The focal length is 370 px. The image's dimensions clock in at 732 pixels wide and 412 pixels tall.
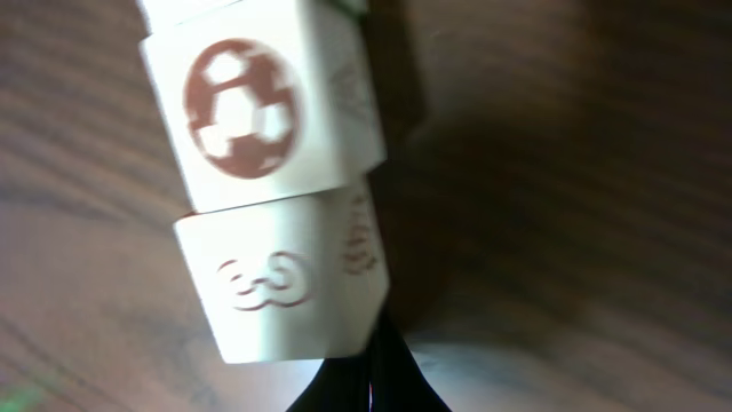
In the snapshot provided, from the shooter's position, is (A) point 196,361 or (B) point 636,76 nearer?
(B) point 636,76

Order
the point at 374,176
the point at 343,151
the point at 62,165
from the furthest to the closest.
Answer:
1. the point at 62,165
2. the point at 374,176
3. the point at 343,151

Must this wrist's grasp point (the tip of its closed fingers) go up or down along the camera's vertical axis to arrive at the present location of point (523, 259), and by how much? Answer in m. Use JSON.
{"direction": "up", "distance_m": 0.022}

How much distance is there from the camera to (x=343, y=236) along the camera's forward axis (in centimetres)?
6.4

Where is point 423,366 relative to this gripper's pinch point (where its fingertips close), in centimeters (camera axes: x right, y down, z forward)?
(1.6, 0.8, 0.2)

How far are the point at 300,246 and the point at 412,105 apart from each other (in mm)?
40

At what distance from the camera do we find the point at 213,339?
0.373 feet

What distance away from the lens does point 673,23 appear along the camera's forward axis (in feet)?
0.216

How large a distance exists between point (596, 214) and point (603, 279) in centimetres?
1.5

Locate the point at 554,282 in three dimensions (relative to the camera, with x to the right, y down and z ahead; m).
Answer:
(0.043, 0.017, 0.083)

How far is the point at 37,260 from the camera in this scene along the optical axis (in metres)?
0.124

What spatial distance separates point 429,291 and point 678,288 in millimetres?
52

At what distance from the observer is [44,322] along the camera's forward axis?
132 mm

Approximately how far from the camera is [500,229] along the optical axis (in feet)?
0.272

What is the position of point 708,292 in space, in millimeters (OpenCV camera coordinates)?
(71, 18, 76)

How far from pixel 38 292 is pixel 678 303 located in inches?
7.39

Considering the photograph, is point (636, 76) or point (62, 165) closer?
point (636, 76)

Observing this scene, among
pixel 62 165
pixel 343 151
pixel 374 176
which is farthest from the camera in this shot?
pixel 62 165

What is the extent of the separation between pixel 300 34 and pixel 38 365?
6.57 inches

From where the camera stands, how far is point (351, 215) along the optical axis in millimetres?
66

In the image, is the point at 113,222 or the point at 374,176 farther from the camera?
the point at 113,222

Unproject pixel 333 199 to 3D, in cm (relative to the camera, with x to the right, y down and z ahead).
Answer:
(-0.5, -0.1, 6.2)

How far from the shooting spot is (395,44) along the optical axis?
0.078m

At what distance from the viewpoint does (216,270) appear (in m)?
0.068

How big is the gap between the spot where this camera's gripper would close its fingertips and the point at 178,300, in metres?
0.059

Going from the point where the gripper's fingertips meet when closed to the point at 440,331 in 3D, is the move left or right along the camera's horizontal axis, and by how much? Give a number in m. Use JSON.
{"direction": "right", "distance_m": 0.020}
